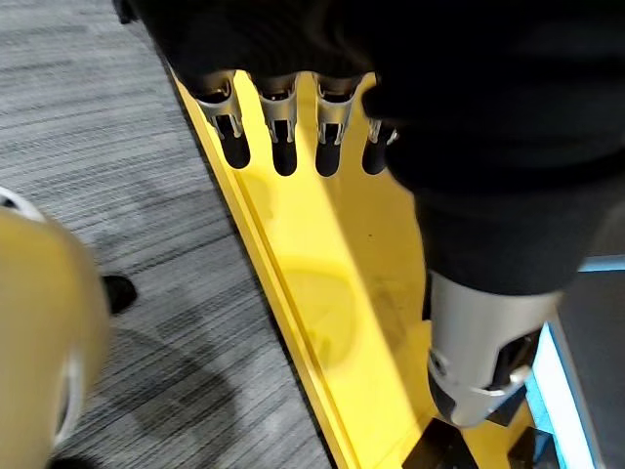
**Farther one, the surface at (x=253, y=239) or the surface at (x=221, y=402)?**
surface at (x=221, y=402)

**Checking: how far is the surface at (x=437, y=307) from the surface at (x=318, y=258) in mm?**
345

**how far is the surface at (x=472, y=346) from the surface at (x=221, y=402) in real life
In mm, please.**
565

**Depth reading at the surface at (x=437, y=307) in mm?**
113

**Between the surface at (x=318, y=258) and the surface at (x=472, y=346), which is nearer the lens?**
surface at (x=472, y=346)

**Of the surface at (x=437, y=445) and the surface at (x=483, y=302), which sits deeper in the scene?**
surface at (x=437, y=445)

